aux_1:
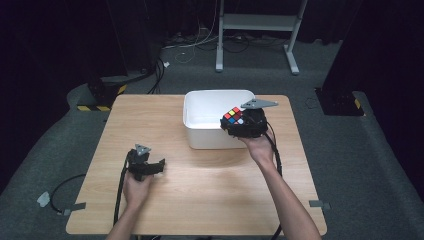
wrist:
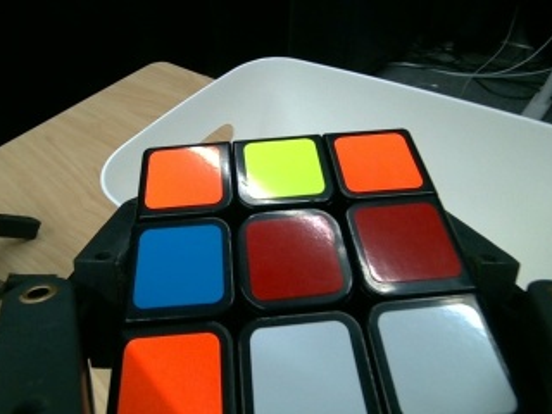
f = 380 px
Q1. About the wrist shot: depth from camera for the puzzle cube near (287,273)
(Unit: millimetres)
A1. 72

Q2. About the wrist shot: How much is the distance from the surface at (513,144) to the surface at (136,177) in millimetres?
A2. 233

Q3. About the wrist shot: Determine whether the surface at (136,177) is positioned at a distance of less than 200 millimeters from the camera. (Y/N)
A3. N.

